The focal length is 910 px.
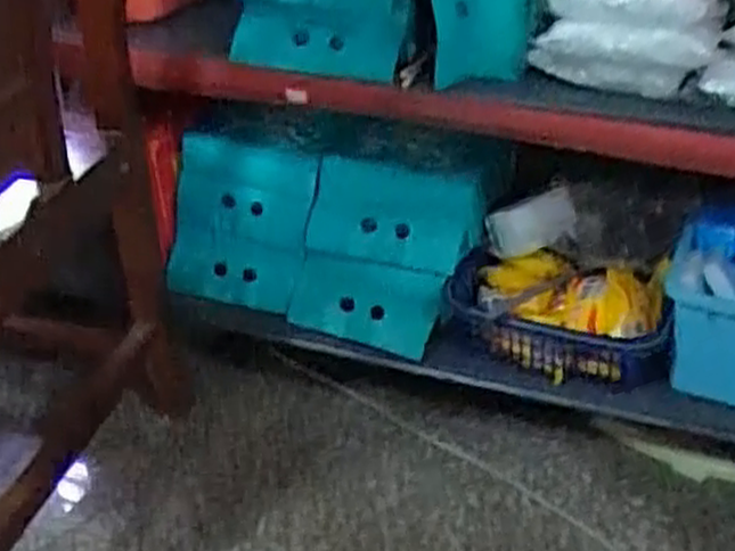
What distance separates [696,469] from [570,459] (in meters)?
0.176

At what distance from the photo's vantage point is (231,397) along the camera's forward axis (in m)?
1.488

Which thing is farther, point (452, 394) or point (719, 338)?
point (452, 394)

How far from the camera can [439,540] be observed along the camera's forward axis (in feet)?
3.767

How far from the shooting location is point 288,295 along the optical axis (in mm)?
1366

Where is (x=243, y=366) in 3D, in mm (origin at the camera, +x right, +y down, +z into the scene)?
(-196, 143, 1448)

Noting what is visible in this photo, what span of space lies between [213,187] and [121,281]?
0.197 meters

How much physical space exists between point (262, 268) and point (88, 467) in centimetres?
37.1

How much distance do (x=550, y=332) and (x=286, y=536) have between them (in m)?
0.417

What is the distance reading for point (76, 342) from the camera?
4.538 ft

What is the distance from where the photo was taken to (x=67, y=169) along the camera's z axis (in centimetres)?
116.1

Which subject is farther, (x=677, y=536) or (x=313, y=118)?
(x=313, y=118)

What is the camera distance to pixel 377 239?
4.153 ft

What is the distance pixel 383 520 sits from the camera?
112.8cm

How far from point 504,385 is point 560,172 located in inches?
12.92

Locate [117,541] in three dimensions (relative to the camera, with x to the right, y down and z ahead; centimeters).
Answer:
(-30.9, 33.0, 113.6)

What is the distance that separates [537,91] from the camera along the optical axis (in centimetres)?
119.9

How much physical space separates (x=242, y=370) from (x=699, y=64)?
809 mm

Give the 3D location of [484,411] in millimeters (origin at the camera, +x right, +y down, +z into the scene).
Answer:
(170, 197, 1322)

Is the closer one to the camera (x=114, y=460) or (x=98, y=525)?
(x=98, y=525)

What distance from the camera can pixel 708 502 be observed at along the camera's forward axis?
1276mm
